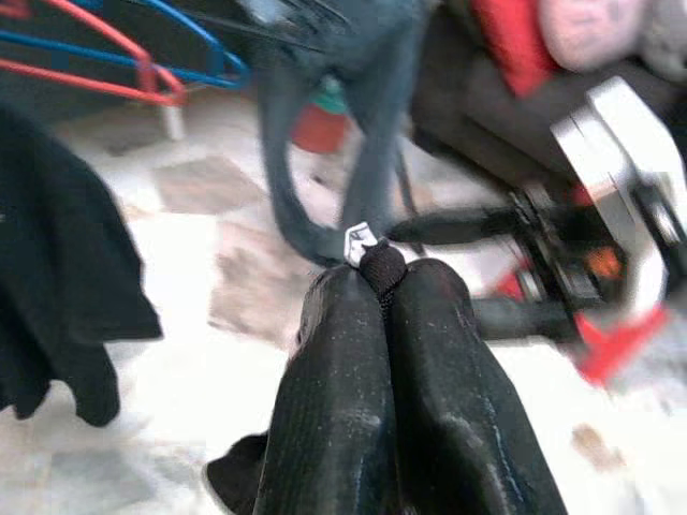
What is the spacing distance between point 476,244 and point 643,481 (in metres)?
0.989

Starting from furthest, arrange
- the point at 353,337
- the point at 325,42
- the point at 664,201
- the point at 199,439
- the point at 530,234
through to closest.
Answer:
the point at 199,439 > the point at 325,42 > the point at 530,234 > the point at 664,201 > the point at 353,337

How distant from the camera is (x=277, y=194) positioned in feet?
3.021

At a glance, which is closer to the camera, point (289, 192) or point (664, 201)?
point (664, 201)

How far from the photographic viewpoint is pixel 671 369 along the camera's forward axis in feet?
3.546

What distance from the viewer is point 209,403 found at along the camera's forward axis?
874mm

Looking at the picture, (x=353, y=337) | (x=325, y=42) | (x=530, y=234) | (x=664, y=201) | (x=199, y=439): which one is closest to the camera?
(x=353, y=337)

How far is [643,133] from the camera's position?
0.530 feet

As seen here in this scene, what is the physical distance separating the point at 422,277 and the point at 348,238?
23 mm

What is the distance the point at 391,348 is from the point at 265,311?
964mm

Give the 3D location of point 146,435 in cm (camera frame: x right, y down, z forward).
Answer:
(-38.7, 34.1, 83.5)

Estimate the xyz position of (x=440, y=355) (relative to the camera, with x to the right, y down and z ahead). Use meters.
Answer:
(0.013, 0.014, 0.063)

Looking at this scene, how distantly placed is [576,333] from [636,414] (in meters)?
1.022

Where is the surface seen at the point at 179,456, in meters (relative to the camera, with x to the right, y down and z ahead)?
(-0.317, 0.375, 0.820)

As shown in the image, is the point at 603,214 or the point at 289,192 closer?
the point at 603,214

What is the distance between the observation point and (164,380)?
892 mm

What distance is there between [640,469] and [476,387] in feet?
3.747

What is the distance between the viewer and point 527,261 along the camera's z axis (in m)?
0.216

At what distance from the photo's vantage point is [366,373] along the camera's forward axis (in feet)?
0.199

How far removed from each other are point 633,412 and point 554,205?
104.4 cm

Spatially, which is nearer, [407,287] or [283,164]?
[407,287]

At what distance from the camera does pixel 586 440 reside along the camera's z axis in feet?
3.098

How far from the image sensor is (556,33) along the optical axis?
1.003 meters
